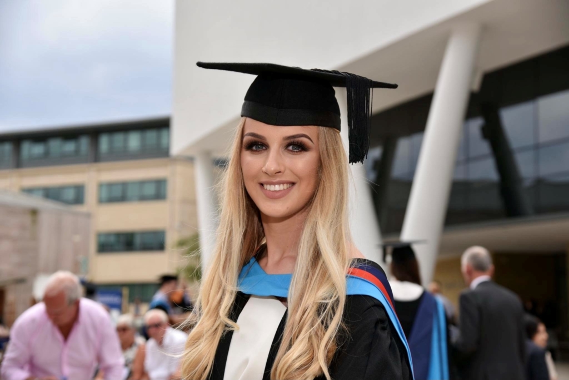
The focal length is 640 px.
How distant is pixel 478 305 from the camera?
5312mm

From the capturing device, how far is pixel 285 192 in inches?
71.3

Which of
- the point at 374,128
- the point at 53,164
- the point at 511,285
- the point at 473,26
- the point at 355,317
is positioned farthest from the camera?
the point at 53,164

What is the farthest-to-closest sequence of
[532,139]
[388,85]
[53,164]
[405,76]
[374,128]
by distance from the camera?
[53,164] > [374,128] > [532,139] > [405,76] > [388,85]

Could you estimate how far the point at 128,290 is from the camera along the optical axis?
42.1 metres

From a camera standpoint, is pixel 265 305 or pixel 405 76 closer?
pixel 265 305

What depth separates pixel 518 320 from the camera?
210 inches

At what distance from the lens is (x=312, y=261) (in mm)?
1742

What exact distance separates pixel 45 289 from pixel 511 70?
11.9m

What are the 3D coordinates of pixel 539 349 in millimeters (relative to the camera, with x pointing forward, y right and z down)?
(5723, 2287, 1432)

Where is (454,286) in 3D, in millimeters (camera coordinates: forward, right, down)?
(21344, 5684, 3219)

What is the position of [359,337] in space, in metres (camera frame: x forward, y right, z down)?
(1.59, 0.19, 0.37)

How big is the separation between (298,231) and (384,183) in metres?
15.4

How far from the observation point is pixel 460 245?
17.8 metres

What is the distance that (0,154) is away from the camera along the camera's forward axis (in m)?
47.3

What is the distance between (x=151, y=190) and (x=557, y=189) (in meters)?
33.3

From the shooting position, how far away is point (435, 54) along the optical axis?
9.76m

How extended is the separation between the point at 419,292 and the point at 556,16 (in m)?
5.76

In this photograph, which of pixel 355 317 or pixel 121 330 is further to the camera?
pixel 121 330

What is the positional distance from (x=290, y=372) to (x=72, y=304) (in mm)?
3755

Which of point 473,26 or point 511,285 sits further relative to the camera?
point 511,285

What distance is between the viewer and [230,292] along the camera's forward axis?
6.19 ft

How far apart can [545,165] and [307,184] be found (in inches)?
502
